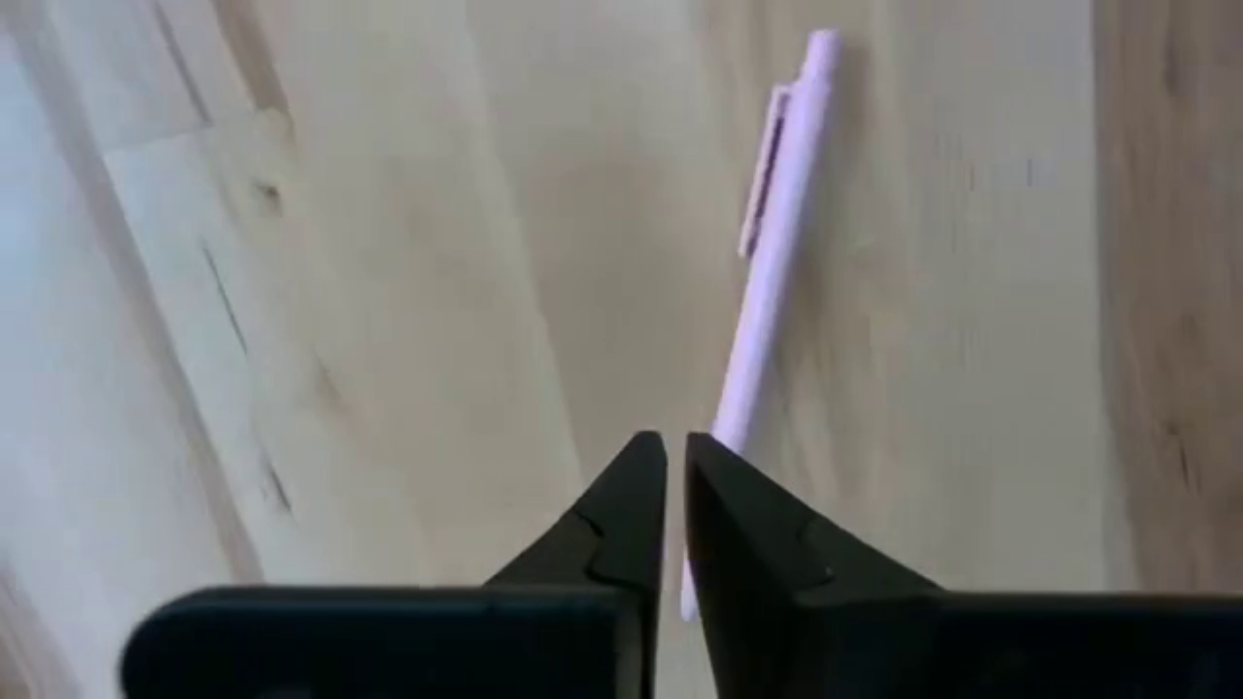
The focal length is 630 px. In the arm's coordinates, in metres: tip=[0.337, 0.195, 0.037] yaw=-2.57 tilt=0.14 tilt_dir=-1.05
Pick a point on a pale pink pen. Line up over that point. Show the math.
Pale pink pen: pixel (797, 129)
Going straight down, the gripper lands at: (667, 397)
Error right in the image: about 0.028 m
Error up in the image: about 0.060 m
Image right, in the arm's axes = (cos(yaw), sin(yaw)) = (cos(-2.57), sin(-2.57)) = (-0.841, -0.541)
Image up, in the arm's axes = (-sin(yaw), cos(yaw)) = (0.541, -0.841)
Move = error right * image right + error up * image up = 0.028 * (-0.841, -0.541) + 0.060 * (0.541, -0.841) = (0.009, -0.066) m
Goal = tip + move = (0.337, 0.195) + (0.009, -0.066) = (0.346, 0.129) m
Length of the move = sqrt(0.009^2 + (-0.066)^2) = 0.067 m
Lined up before moving (within 0.02 m)? 0.067 >= 0.02, so no
